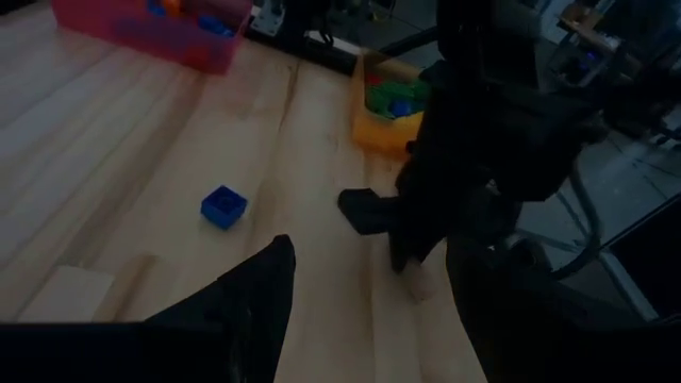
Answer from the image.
(1) Rotate the picture so its left edge becomes the top. Is the small blue studded brick at (x=223, y=205) now above or below the wooden block at (x=67, y=301)?
A: below
B: above
Solution: A
(2) Suppose the image is cut in two down the middle and only the left piece is saved. Is the wooden block at (x=67, y=301) in the saved piece?
A: no
B: yes
Solution: B
(3) If the screen darkens row by row starting at the top, which of the wooden block at (x=67, y=301) or the small blue studded brick at (x=223, y=205) goes dark first?
A: the small blue studded brick
B: the wooden block
Solution: A
